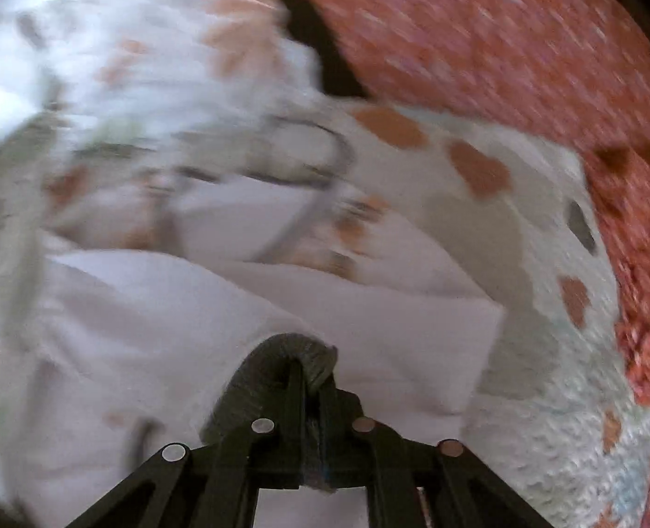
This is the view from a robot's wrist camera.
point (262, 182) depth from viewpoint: 24.2 centimeters
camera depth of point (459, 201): 24.6 centimeters
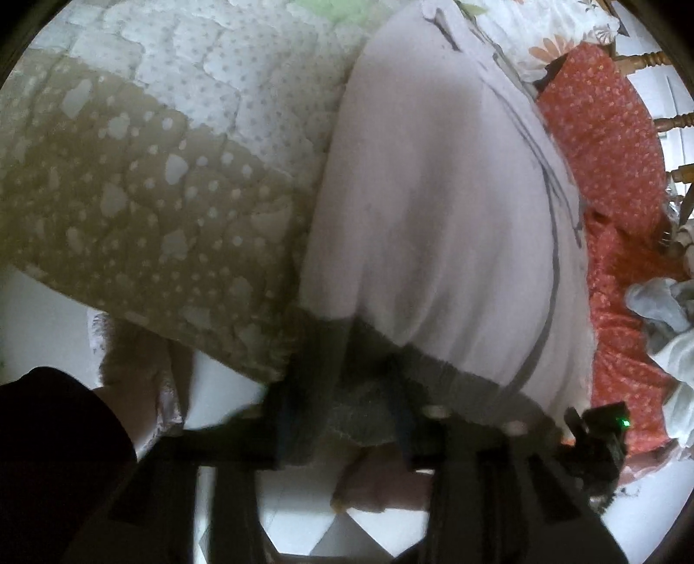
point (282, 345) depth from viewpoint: 9.6 centimeters
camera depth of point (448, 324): 12.6 centimeters
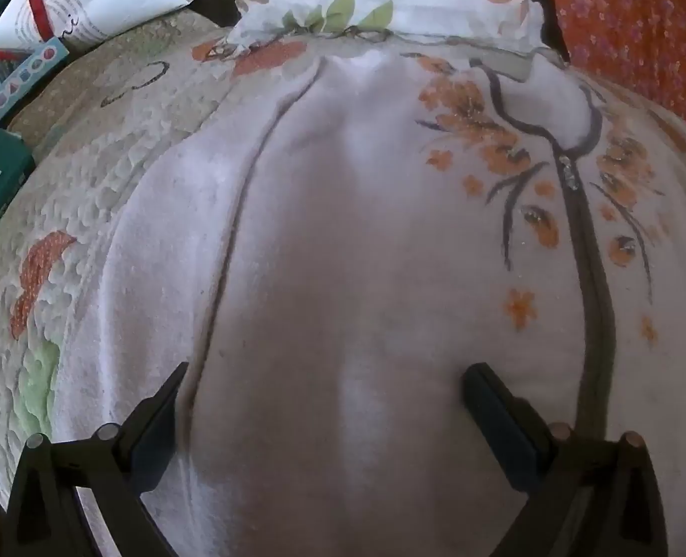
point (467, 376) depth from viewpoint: 10.0 centimeters
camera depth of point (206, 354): 9.3 centimeters
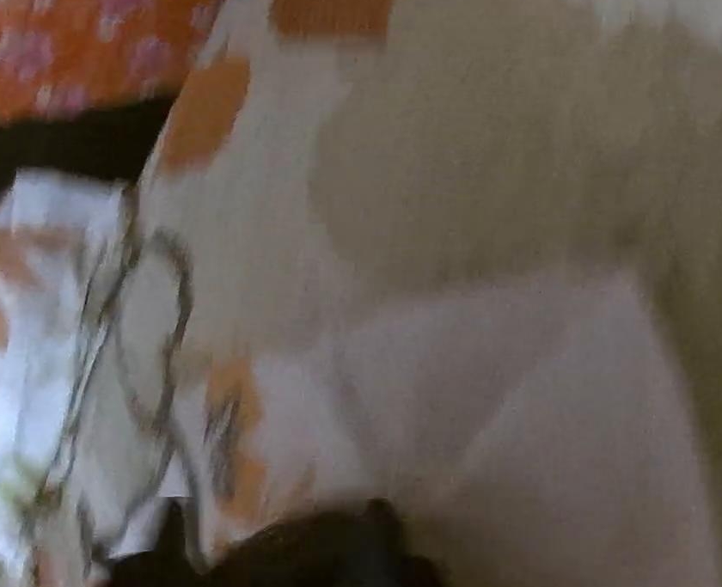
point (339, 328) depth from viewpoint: 15.1 centimeters
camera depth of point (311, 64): 17.8 centimeters
